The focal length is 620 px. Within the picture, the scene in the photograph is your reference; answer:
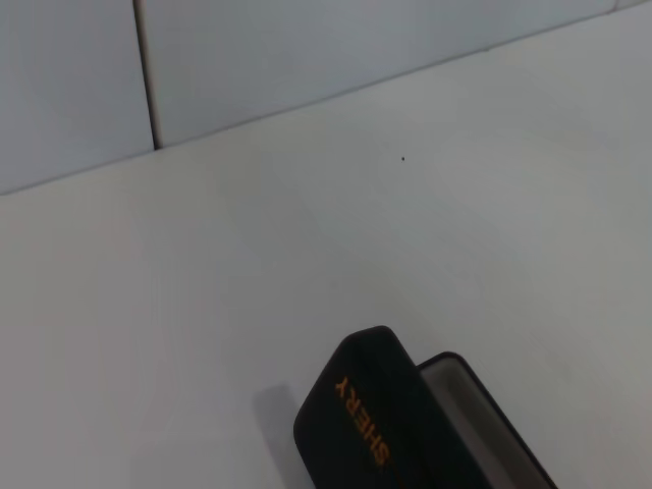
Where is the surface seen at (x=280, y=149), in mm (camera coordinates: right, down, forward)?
(-23, -59, 375)

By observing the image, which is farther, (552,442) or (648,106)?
(648,106)

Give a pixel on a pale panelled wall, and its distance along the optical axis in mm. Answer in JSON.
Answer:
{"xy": [306, 50], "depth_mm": 365}

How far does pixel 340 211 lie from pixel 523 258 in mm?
102

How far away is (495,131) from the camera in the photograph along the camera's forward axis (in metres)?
0.407

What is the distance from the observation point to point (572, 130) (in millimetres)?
415

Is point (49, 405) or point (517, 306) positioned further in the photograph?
point (517, 306)

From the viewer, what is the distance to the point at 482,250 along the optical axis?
0.339m

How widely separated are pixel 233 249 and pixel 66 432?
11.7 cm

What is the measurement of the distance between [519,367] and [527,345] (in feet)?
0.044

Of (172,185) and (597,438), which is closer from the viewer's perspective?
(597,438)

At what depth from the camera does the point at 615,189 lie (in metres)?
0.382

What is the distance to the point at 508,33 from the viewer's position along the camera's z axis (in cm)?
46.4

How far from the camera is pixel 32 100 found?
0.296 m

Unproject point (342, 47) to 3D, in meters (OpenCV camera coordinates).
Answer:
(0.014, -0.123, 0.381)

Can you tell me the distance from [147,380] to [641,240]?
0.912ft

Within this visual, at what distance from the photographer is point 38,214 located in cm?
32.4

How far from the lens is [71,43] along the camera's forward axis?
284 millimetres
